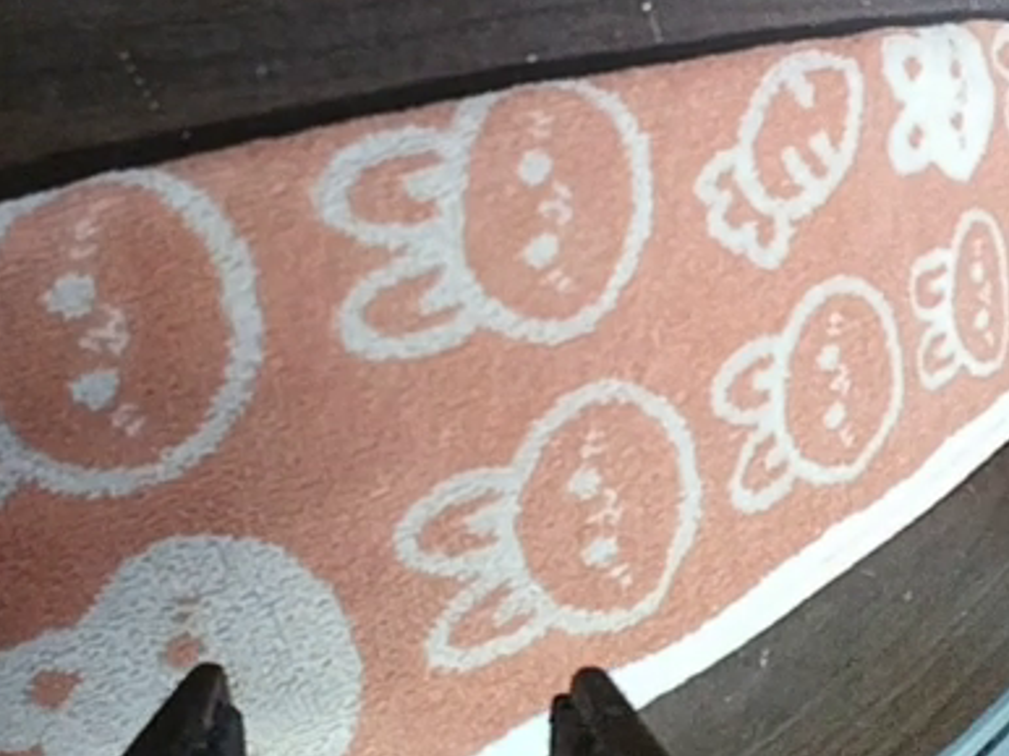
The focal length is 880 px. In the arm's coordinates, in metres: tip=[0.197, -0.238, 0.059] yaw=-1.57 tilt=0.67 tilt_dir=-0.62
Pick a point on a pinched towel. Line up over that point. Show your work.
Pinched towel: at (409, 417)
Where the gripper would land: (286, 612)
Offset right in the picture ≈ 0.021 m
Offset up in the picture ≈ 0.032 m
Picture right, in the arm's axes = (cos(yaw), sin(yaw)) = (cos(-1.57), sin(-1.57)) = (0.001, -1.000)
Picture up, in the arm's axes = (-sin(yaw), cos(yaw)) = (1.000, 0.001)
Move = offset right × picture right + offset up × picture up = 0.021 × (0.001, -1.000) + 0.032 × (1.000, 0.001) = (0.032, -0.021) m
Target = tip + move = (0.197, -0.238) + (0.032, -0.021) = (0.229, -0.259) m
Distance to move = √(0.032² + (-0.021)²) = 0.038 m
Lined up before the move (within 0.02 m)? 0.038 ≥ 0.02, so no
